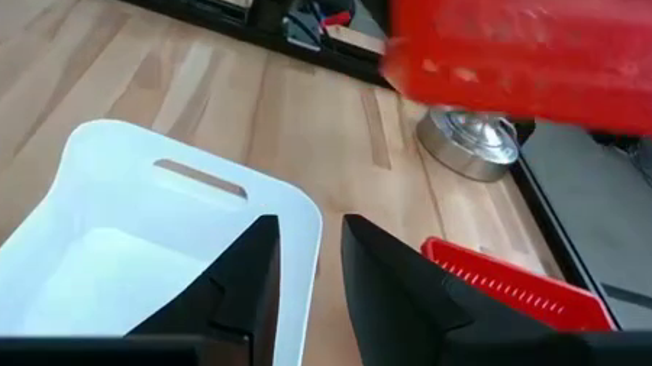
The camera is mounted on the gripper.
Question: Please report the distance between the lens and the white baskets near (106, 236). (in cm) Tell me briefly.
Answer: The depth of the white baskets near (106, 236) is 28.0 cm.

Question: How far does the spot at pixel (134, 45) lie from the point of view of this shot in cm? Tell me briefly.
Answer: The spot at pixel (134, 45) sits 54.6 cm from the camera.

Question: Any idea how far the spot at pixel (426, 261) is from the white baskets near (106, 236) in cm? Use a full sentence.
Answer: The distance separating the spot at pixel (426, 261) and the white baskets near (106, 236) is roughly 24.8 cm.

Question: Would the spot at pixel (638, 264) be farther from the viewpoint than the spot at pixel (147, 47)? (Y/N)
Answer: Y

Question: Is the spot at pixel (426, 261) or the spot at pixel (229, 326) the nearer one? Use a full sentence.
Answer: Of the spot at pixel (229, 326) and the spot at pixel (426, 261), the one nearer the lens is the spot at pixel (229, 326).

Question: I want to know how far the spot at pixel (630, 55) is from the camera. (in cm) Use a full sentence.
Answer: The estimated depth of the spot at pixel (630, 55) from the camera is 18.1 cm.

